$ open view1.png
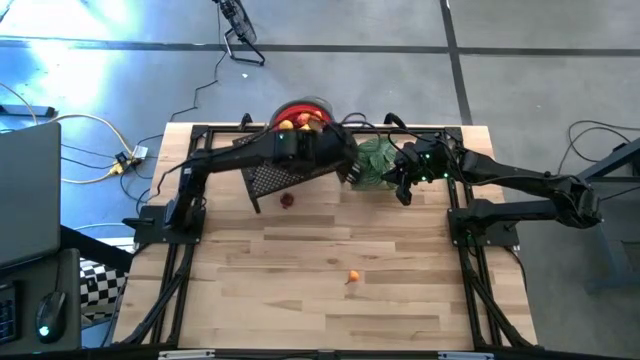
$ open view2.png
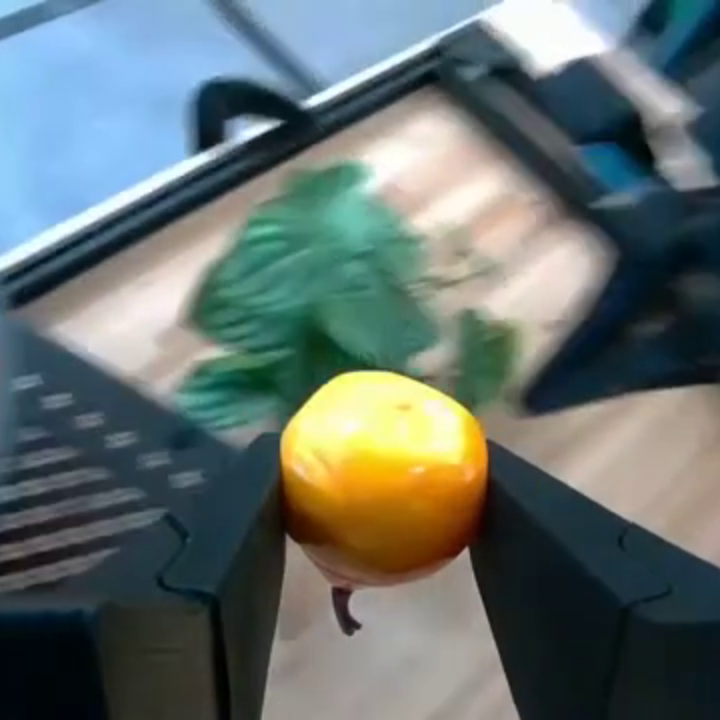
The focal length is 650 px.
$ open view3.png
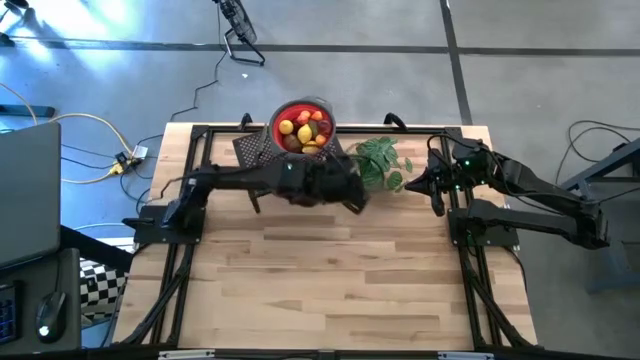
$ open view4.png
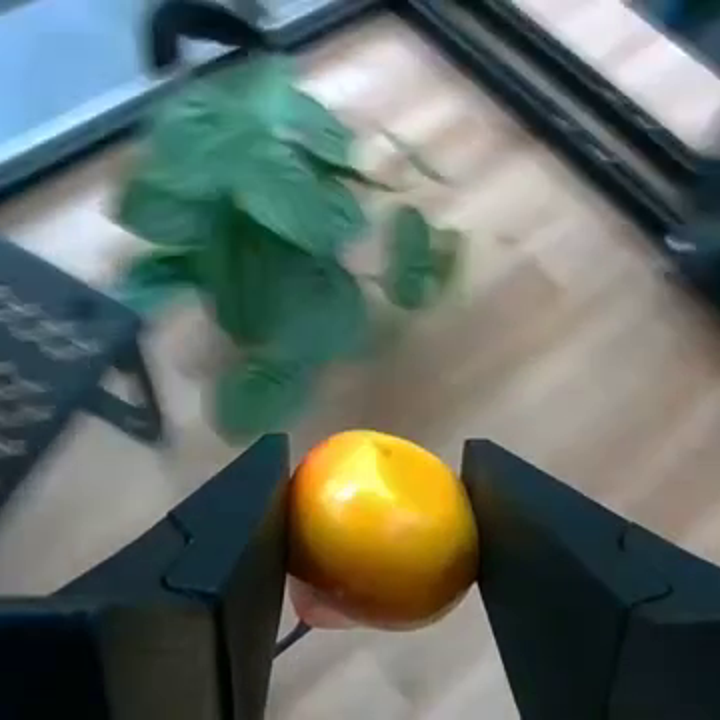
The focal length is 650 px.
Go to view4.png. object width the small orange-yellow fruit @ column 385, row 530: 2.7 centimetres
